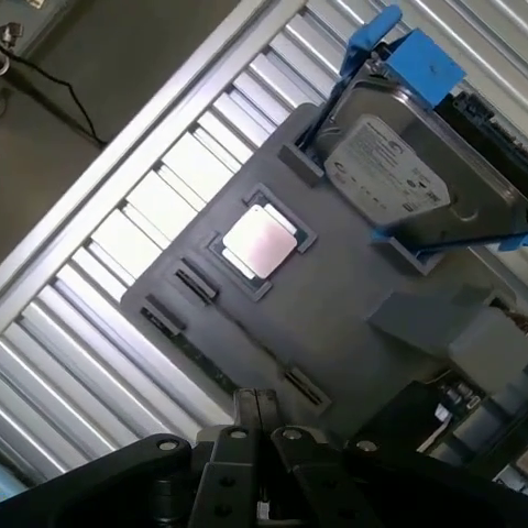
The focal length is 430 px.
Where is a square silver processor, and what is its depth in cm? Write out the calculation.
Location: (261, 239)
Edge pixels: (240, 262), (283, 218)
Size in pixels = sqrt((283 - 240)**2 + (262 - 218)**2) = 62 px
Actual size ~ 4.4 cm
Depth = focal length * actual size / size in pixels = 430 * 4.4 / 62 = 30.5 cm
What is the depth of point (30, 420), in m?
0.336
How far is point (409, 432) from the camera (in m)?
0.247
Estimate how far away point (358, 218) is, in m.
0.316
